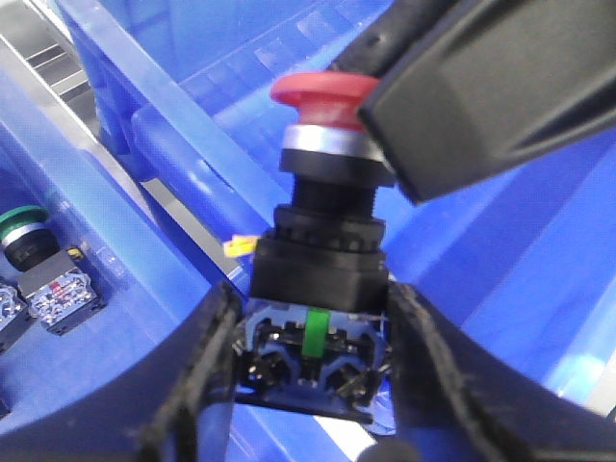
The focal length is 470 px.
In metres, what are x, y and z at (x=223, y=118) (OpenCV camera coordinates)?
(-0.071, -0.076, 0.395)

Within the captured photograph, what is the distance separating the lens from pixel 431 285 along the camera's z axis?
1.184 ft

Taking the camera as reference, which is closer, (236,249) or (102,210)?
(236,249)

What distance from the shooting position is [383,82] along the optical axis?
0.086 meters

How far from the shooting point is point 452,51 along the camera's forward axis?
0.076 metres

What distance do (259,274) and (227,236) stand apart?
0.112 metres

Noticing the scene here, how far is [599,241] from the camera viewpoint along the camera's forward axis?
0.863 ft

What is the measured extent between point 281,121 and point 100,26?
196 millimetres

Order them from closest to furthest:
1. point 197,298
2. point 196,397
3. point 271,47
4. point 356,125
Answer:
point 196,397
point 356,125
point 197,298
point 271,47

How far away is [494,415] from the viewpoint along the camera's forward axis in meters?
0.064

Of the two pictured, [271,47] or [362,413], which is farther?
[271,47]

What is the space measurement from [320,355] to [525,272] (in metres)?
0.280

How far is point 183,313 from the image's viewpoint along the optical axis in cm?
17.0

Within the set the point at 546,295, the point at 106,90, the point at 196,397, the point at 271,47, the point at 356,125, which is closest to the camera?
the point at 196,397

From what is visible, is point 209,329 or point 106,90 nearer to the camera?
point 209,329

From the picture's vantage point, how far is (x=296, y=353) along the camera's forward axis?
108 mm

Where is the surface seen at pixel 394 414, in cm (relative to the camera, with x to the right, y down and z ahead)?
(2.0, 4.7, 11.0)

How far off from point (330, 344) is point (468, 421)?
43mm

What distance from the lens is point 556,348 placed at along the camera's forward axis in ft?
0.642

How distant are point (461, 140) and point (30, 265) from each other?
0.950ft

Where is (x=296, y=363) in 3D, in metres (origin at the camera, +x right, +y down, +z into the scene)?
(-0.003, 0.035, 0.109)

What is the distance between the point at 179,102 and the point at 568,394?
195 millimetres

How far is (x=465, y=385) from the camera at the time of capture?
0.072 meters
